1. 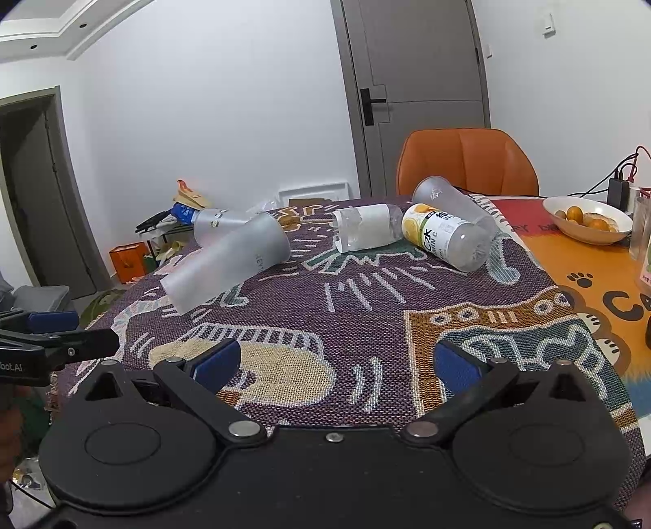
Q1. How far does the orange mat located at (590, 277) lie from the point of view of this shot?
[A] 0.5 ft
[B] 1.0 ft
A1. B

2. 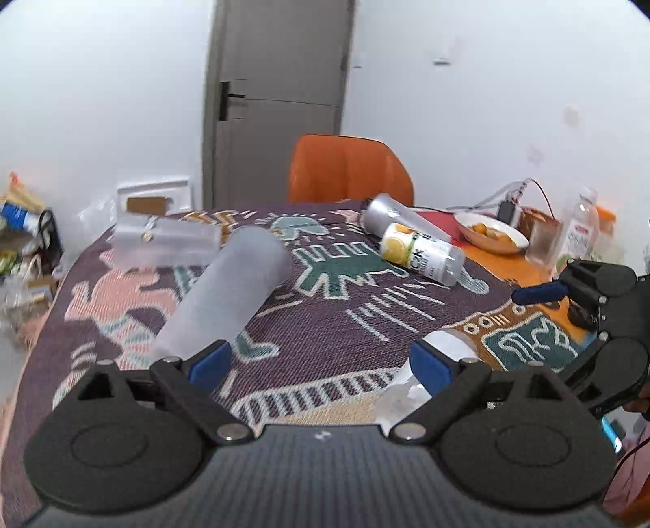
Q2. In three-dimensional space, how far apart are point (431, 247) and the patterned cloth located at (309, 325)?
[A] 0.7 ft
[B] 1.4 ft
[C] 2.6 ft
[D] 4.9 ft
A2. A

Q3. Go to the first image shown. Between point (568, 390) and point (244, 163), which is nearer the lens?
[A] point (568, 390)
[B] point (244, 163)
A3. A

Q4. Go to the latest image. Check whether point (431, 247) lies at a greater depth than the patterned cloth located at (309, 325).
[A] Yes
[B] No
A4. A

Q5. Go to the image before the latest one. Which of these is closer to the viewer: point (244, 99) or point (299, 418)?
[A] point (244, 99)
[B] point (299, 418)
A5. B

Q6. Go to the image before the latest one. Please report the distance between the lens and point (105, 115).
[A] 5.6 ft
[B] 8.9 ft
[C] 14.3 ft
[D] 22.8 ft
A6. A

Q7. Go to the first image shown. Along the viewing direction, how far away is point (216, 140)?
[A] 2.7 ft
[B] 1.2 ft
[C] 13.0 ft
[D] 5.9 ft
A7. D

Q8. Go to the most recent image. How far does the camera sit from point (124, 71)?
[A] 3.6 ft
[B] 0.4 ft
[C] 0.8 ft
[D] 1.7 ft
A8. A

